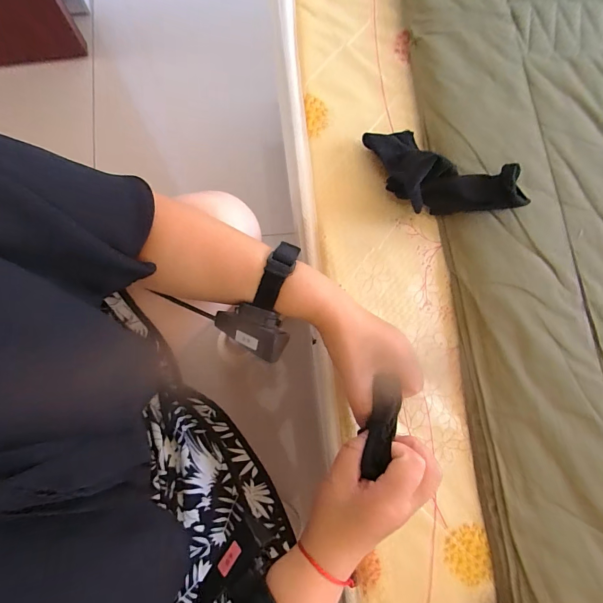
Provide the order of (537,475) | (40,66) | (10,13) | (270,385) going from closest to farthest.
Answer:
(537,475) < (10,13) < (40,66) < (270,385)

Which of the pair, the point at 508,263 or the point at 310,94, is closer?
the point at 508,263

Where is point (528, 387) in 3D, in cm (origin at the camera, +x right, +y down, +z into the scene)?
(26.3, 10.0, 40.8)

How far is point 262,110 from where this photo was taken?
1.076 meters

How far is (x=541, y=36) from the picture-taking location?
50.9 cm

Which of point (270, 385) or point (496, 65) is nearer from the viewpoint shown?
point (496, 65)

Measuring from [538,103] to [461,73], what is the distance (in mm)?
114

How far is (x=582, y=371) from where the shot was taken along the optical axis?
1.360 feet

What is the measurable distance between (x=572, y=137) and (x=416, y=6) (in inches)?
11.44

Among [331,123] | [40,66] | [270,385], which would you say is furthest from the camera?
[270,385]

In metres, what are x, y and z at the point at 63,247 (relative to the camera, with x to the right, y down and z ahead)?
(-0.166, -0.038, 0.245)

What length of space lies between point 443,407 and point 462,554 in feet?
0.519

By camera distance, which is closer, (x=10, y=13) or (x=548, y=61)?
(x=548, y=61)

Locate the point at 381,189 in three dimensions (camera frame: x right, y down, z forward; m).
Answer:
(0.106, -0.148, 0.465)

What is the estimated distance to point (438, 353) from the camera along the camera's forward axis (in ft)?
1.428

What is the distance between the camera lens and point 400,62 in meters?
0.514

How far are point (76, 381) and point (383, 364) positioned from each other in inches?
9.50

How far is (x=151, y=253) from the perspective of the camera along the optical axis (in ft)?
1.045

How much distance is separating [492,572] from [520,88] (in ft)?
1.992

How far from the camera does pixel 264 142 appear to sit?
112.8 centimetres

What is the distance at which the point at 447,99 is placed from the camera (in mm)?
481

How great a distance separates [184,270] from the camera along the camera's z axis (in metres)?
0.326

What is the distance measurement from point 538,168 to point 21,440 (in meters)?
0.596
